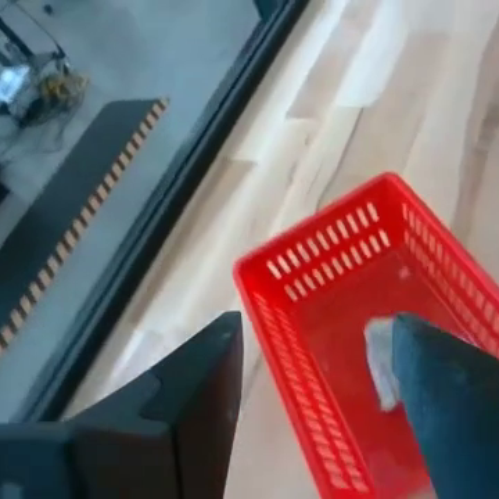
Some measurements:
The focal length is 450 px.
Q1. How far is the red basket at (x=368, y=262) from where the picture was taken? I need it in centimeters. Answer in JSON.
A1. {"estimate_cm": 29.4}

Q2. so is the red basket left of the tool tip or what
Answer in JSON.
A2. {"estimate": false}

